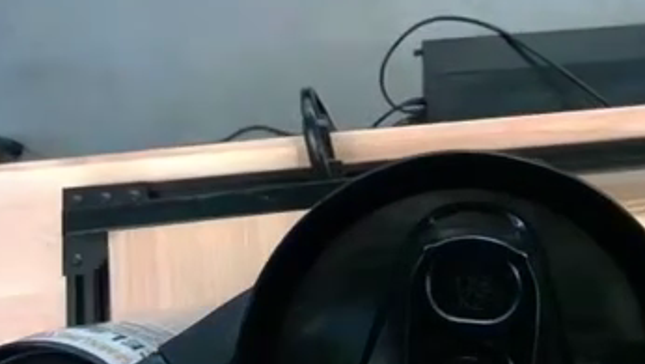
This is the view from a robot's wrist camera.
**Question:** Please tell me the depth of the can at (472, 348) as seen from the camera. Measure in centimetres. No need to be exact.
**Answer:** around 7 centimetres

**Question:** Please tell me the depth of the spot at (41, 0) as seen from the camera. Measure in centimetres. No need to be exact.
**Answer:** around 152 centimetres

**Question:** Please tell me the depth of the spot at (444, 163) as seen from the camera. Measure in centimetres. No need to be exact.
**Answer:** around 8 centimetres

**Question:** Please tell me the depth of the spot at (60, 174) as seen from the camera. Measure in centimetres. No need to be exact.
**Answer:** around 46 centimetres

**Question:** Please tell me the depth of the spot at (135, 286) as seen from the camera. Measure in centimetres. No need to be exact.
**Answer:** around 29 centimetres

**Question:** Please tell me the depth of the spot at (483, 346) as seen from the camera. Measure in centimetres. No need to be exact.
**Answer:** around 7 centimetres

